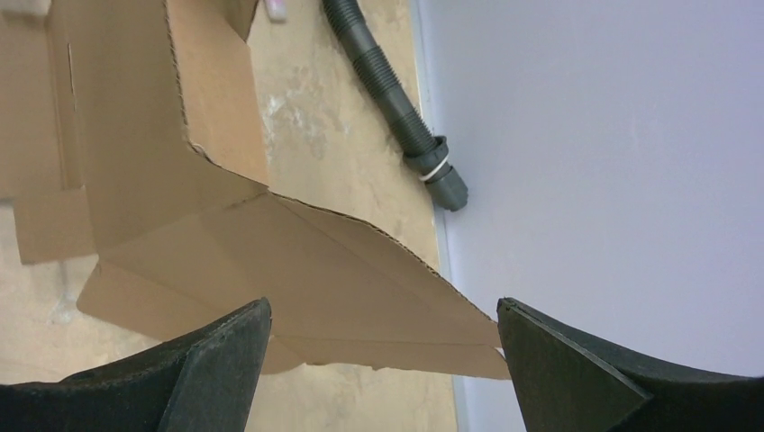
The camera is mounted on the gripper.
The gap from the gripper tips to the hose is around 43.8 centimetres.
